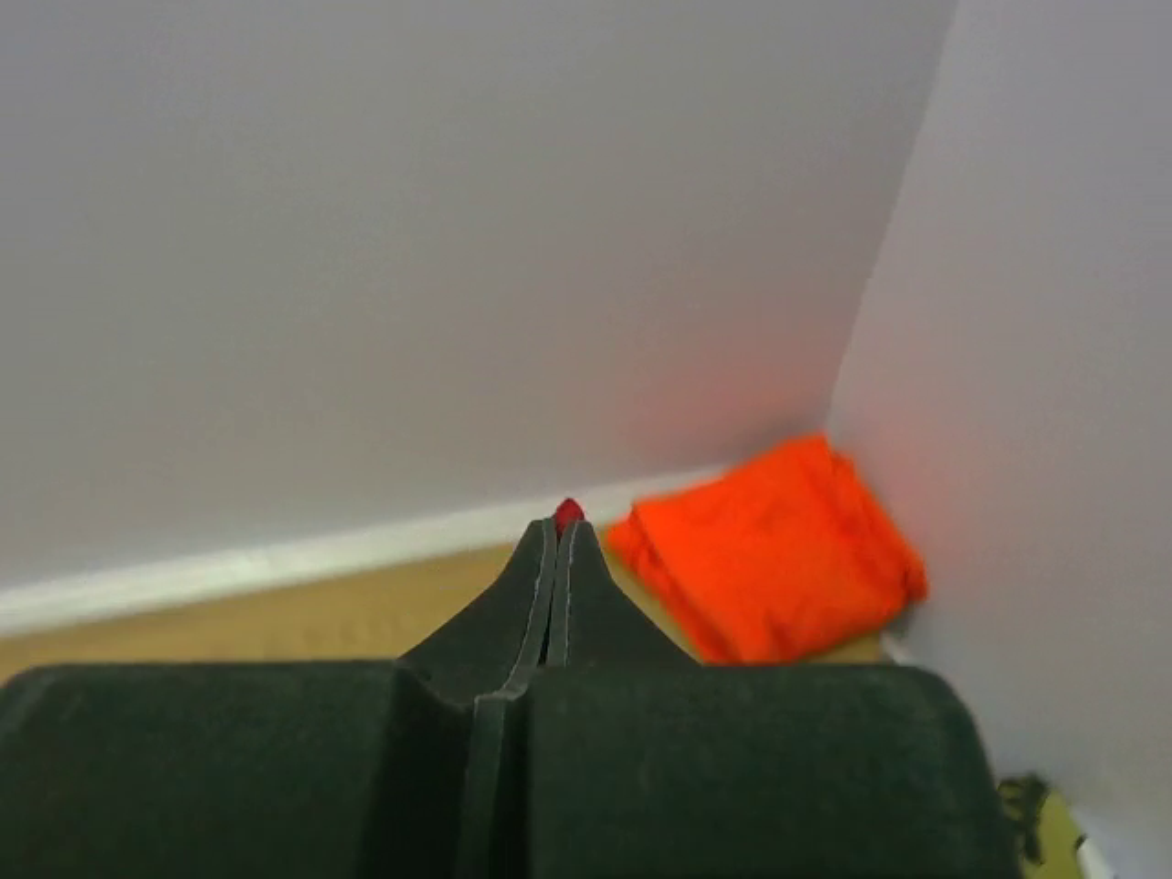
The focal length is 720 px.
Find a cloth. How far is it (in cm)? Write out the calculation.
Position in the image: (775, 563)
Edges: (664, 603), (884, 514)
Apparent size = √((884 − 664)² + (603 − 514)²) = 237 px
Physical size ≈ 20.9 cm
Depth = focal length × physical size ÷ apparent size = 720 × 20.9 ÷ 237 = 63.5 cm
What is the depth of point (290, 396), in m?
0.54
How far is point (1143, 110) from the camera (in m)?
0.35
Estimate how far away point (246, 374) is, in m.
0.52
